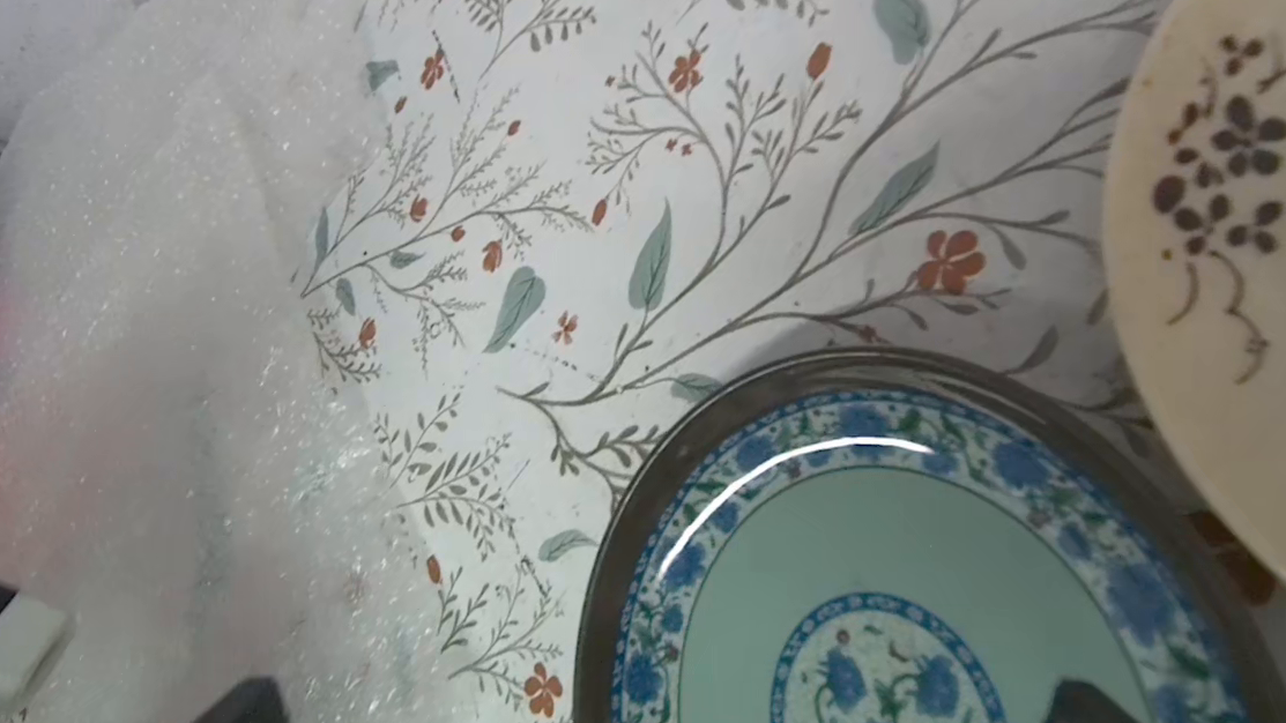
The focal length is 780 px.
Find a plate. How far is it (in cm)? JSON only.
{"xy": [887, 551], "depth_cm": 17.9}
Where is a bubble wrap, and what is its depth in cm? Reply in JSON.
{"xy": [171, 484], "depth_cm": 41.1}
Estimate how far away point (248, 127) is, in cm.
44.1
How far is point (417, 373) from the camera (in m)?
0.304
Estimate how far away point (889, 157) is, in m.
0.203
